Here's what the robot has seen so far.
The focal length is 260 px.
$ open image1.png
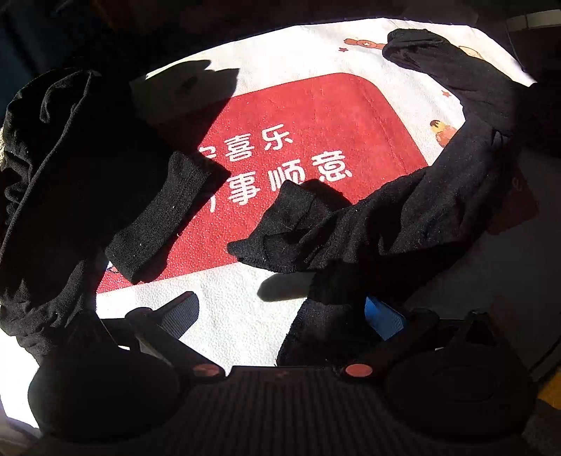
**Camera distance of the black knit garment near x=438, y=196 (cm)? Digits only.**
16.3

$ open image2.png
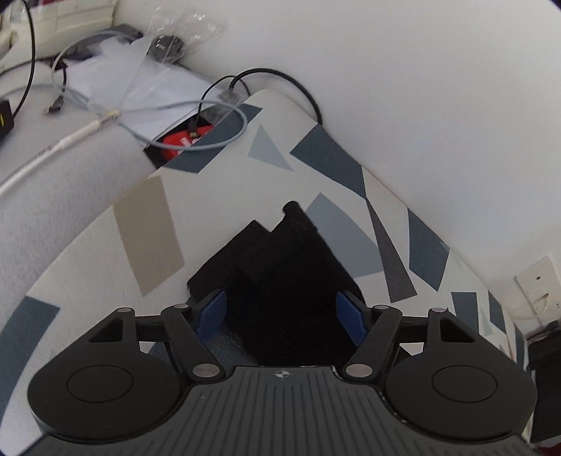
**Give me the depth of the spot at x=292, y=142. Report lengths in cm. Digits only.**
29.9

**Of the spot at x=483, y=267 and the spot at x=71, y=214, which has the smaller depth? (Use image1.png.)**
spot at x=483, y=267

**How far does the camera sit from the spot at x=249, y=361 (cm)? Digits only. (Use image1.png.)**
15.9

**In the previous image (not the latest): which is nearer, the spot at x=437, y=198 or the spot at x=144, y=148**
spot at x=437, y=198

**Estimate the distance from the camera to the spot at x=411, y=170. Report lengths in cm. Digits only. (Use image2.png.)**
32.7

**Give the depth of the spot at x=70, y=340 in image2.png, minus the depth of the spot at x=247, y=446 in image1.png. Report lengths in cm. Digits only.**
7.0

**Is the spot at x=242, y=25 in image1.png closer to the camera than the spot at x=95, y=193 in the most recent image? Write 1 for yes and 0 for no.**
0

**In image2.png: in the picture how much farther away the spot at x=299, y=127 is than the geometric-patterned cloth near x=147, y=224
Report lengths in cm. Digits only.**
13.6

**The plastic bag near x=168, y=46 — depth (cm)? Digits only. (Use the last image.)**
26.9

